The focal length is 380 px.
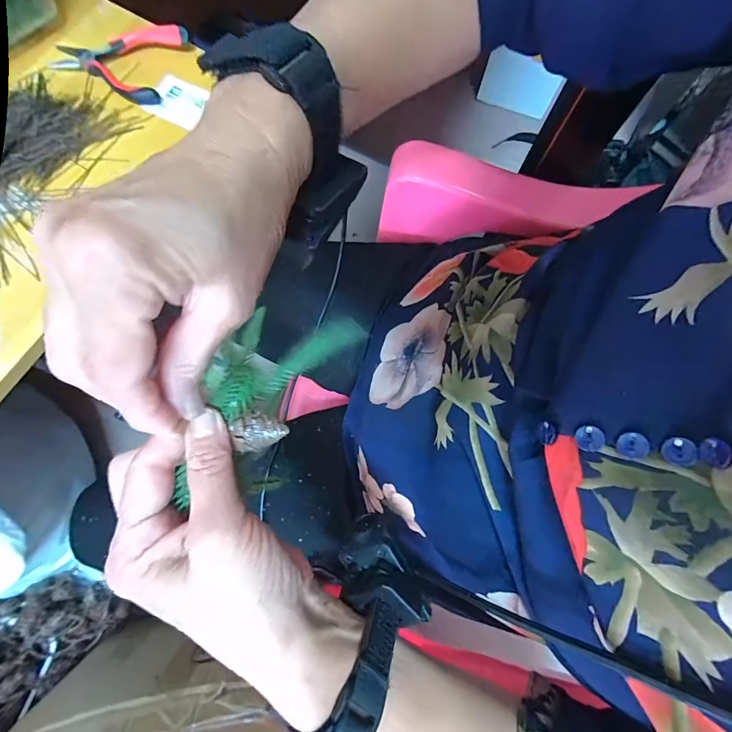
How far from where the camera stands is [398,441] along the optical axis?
296 millimetres

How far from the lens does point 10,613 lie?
0.61 m

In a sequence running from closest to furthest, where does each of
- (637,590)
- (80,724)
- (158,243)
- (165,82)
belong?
(158,243)
(637,590)
(165,82)
(80,724)

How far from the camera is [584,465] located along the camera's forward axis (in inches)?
7.02

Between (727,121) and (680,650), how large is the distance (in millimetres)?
197

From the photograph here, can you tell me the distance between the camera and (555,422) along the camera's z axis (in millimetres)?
191

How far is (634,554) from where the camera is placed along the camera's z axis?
153 millimetres

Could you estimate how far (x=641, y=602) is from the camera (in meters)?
0.15

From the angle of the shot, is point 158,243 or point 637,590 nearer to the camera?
point 158,243

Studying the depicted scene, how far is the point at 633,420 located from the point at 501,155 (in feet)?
1.20

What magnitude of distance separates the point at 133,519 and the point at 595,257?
0.28 m

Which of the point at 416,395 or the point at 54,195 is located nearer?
the point at 416,395

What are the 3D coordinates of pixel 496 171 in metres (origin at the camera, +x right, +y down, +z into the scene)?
(0.133, -0.198, 0.386)

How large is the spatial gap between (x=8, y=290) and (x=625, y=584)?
48.3 cm

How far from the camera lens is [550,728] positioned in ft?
0.73

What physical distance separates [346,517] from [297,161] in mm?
321

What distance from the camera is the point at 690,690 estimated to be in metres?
0.14

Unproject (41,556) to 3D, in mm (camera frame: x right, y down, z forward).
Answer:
(-524, 307, 614)

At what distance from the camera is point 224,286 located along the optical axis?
143mm

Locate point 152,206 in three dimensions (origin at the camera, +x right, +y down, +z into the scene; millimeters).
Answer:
(-70, -52, 124)

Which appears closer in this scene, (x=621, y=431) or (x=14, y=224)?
(x=621, y=431)

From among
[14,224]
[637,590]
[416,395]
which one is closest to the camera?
[637,590]

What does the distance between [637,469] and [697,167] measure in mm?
125
